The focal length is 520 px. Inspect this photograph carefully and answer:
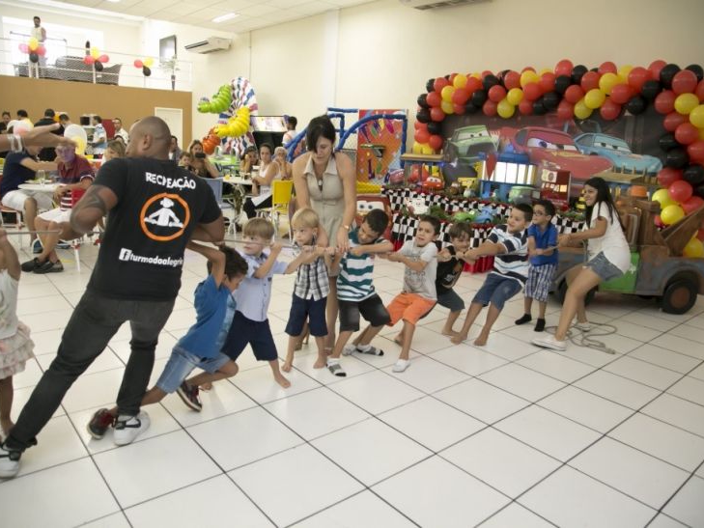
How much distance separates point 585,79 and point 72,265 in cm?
657

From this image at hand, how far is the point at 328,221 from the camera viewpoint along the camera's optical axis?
3.57 m

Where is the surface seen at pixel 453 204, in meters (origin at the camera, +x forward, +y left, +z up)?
(7.27, -1.41, 0.83)

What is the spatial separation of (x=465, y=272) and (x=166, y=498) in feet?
16.5

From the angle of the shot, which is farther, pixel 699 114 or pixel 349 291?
pixel 699 114

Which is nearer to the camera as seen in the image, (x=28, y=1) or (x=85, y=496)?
(x=85, y=496)

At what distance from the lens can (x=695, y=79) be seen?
575cm

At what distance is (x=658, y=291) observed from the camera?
532 centimetres

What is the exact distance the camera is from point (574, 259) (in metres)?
5.33

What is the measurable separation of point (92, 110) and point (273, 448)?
559 inches

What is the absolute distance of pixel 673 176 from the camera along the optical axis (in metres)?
6.17

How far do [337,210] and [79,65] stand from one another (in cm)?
1441

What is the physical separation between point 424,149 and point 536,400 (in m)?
6.28

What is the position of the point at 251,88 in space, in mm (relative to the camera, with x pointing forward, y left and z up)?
(13075, 2495, 4369)

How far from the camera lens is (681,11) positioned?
634 centimetres

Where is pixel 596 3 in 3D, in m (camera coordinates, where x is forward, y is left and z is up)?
(7.06, -3.31, 3.53)

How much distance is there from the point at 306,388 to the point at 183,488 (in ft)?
3.62

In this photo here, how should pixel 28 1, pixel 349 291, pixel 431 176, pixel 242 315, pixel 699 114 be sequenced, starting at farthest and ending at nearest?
1. pixel 28 1
2. pixel 431 176
3. pixel 699 114
4. pixel 349 291
5. pixel 242 315

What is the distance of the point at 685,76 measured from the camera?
18.9 feet

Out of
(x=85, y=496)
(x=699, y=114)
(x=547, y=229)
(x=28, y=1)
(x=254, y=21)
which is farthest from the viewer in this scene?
(x=28, y=1)

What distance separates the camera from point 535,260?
473 centimetres

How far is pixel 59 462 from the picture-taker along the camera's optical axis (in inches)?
93.5

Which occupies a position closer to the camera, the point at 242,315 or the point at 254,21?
the point at 242,315
